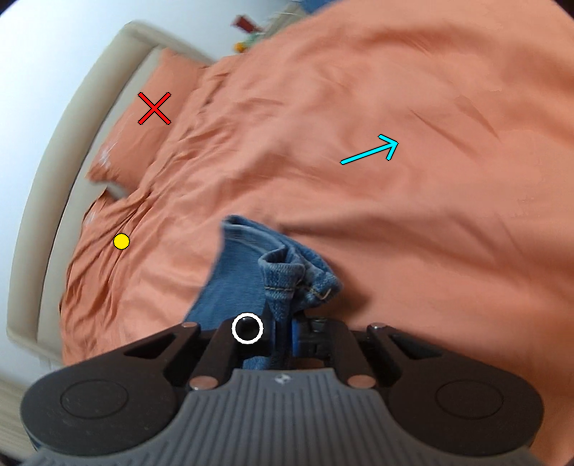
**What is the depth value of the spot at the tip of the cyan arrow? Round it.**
About 0.15 meters.

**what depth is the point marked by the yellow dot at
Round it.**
About 0.77 meters.

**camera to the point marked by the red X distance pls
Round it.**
About 0.85 meters.

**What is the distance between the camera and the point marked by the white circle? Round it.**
About 0.10 meters.

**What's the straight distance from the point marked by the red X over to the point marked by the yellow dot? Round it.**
About 0.52 meters.

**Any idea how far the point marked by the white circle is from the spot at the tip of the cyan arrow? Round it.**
About 0.14 meters.

